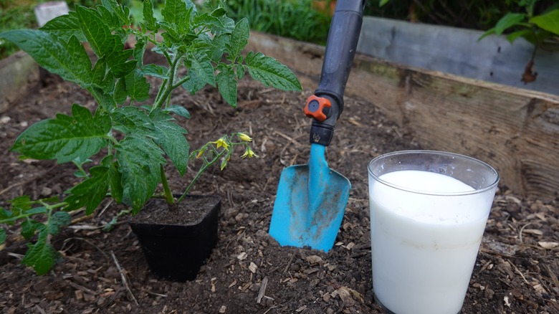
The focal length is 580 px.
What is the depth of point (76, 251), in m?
0.613
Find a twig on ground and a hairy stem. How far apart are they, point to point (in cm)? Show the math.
Twig on ground: pixel (124, 279), depth ≈ 57.6 cm
Hairy stem: pixel (166, 186), depth ≈ 56.2 cm
Offset across the image ≈ 10.4 cm
Depth offset = 57.6 − 56.2 = 1.4 cm
Distance = √(offset across the image² + depth offset²) = √(10.4² + 1.4²) = 10.5 cm
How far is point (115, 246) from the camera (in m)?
0.619
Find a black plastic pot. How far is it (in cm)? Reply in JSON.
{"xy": [178, 239], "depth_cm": 55.8}
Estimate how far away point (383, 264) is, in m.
0.498
